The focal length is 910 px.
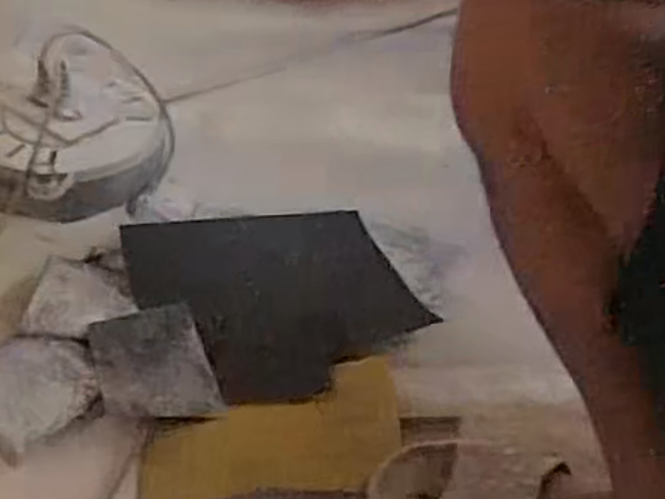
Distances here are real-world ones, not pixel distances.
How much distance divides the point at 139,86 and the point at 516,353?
1.767 feet

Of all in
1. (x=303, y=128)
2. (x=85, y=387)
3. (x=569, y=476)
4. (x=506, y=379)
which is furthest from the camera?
(x=303, y=128)

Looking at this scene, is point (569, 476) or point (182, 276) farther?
point (182, 276)

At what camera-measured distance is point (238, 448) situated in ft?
2.48

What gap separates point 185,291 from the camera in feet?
2.92

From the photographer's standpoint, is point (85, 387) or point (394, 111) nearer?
point (85, 387)

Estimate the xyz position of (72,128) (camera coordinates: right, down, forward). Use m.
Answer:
(-0.287, -0.134, 1.002)

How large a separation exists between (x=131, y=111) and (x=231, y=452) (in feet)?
1.54

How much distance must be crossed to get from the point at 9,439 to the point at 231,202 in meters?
0.40

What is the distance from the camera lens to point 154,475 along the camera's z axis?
0.73 metres

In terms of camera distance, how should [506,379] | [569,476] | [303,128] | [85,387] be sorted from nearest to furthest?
[569,476], [85,387], [506,379], [303,128]

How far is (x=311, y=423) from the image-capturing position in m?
0.77

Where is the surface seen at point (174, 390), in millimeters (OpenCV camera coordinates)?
(-139, 124, 795)

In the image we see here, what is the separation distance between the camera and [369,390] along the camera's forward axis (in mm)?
801

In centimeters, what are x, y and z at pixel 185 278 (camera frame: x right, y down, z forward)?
(-14.6, 2.9, 90.0)

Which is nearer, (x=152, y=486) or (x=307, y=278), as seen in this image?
(x=152, y=486)

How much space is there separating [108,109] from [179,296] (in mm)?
278

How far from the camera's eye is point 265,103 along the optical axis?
1.18 metres

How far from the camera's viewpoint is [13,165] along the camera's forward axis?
956mm

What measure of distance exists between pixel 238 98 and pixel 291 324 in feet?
1.33

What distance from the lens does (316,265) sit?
94.6 centimetres

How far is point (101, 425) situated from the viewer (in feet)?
2.50

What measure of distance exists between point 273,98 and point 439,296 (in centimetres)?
40.5
